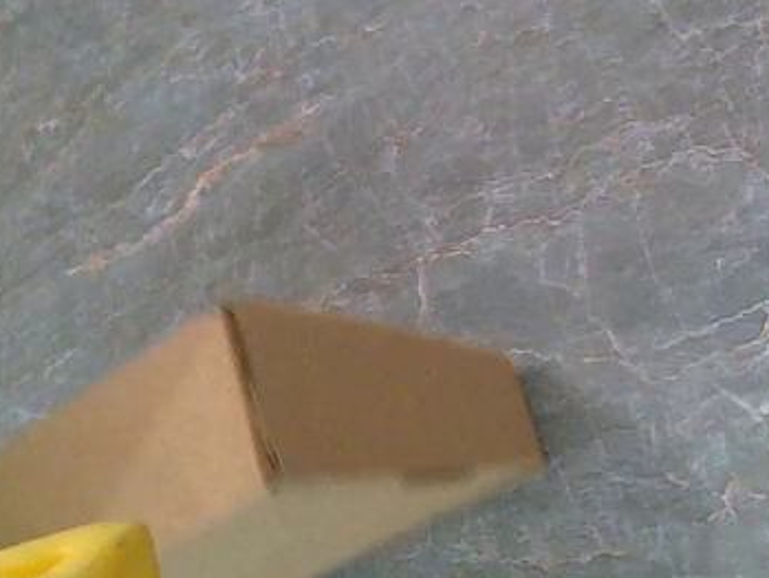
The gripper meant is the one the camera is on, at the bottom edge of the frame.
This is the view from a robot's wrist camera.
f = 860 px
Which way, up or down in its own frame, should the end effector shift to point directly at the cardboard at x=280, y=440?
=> Down
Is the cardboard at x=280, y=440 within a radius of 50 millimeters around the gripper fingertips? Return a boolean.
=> False
